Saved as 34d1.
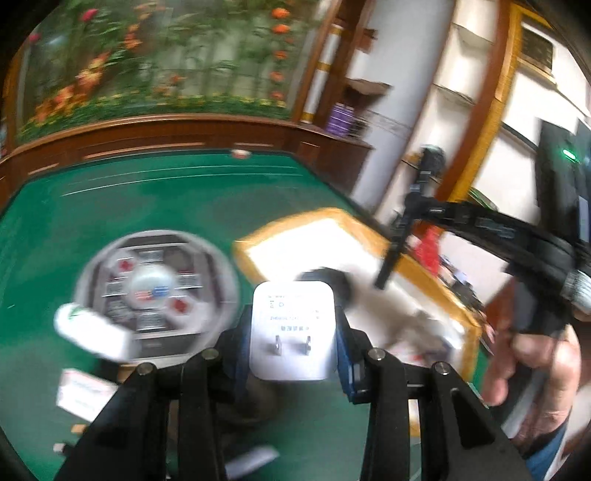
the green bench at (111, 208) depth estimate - 11.4 inches.
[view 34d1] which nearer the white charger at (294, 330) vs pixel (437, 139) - The white charger at (294, 330).
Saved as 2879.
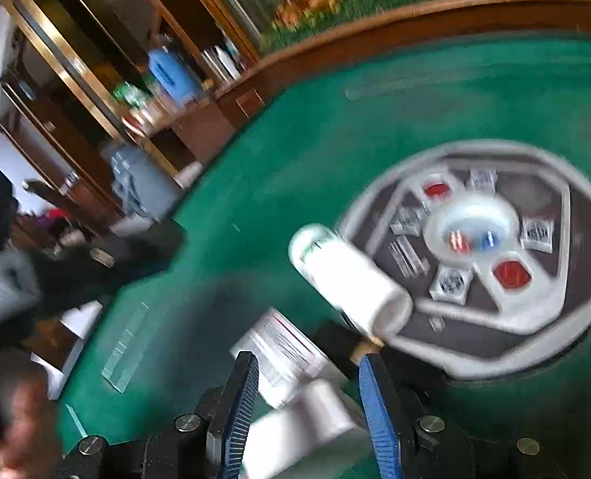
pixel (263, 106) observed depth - 25.2 inches.
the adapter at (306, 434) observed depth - 4.2 inches.
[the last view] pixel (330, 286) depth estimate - 6.9 inches.
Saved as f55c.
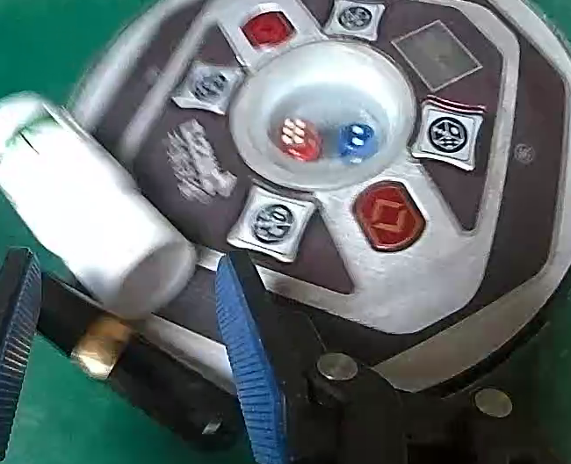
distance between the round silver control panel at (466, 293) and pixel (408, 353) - 0.9 inches.
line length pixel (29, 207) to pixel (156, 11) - 4.7 inches.
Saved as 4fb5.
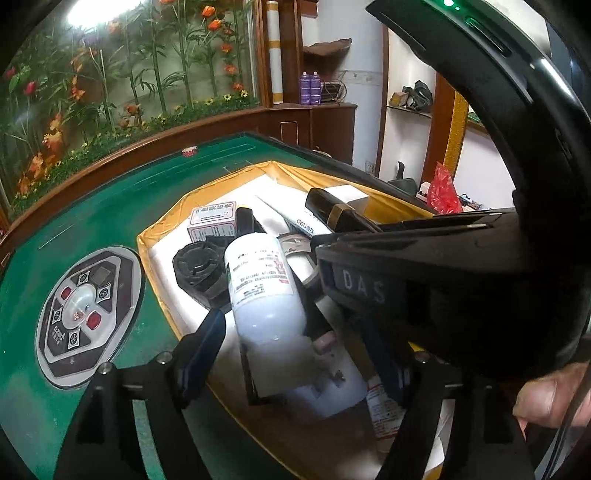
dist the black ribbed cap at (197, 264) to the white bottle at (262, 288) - 3.5 inches.
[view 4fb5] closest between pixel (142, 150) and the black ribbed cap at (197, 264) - The black ribbed cap at (197, 264).
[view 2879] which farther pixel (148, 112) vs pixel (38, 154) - Pixel (38, 154).
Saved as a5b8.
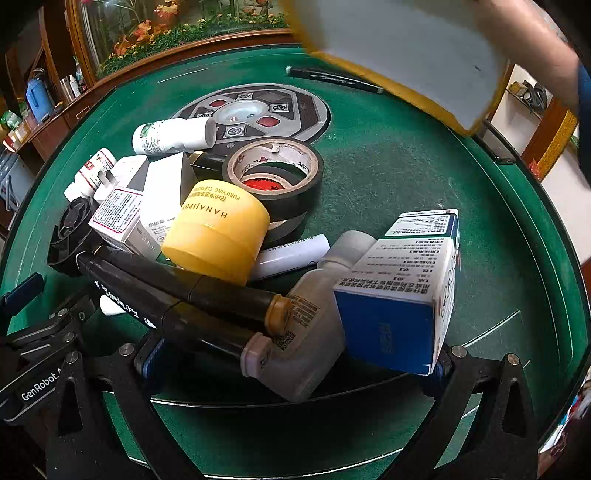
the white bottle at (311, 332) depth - 3.3 inches.
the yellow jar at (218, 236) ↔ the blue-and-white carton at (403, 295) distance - 2.8 inches.
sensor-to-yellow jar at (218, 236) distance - 3.4 inches.
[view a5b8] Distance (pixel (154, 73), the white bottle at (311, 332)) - 28.5 inches.
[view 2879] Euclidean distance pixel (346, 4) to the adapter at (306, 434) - 54.2 inches.
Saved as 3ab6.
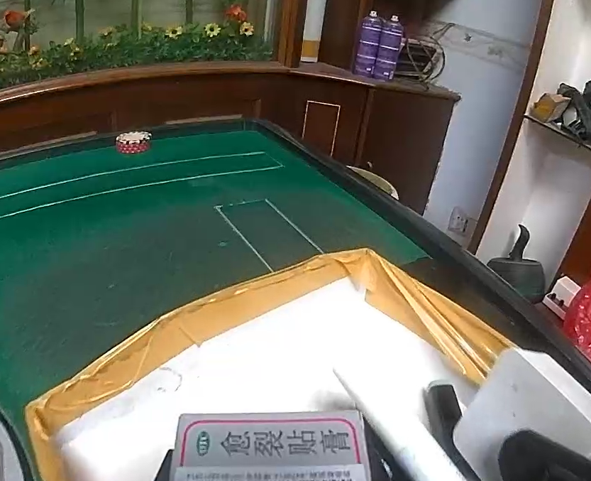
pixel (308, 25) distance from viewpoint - 55.9 inches.
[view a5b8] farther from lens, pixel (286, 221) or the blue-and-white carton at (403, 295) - Pixel (286, 221).
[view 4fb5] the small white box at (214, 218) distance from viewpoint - 7.8 inches.
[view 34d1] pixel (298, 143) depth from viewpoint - 54.8 inches.
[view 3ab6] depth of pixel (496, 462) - 5.0 inches.
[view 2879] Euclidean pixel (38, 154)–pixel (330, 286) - 174.4 inches.
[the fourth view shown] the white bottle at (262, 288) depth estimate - 4.1 inches.
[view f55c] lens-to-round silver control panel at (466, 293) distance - 5.8 inches.
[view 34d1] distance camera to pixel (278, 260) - 11.2 inches.
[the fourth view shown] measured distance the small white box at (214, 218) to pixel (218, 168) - 9.8 inches.
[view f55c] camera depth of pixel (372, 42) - 7.5 inches.
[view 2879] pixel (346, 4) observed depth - 40.8 inches.
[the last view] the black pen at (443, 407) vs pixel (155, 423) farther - The black pen at (443, 407).
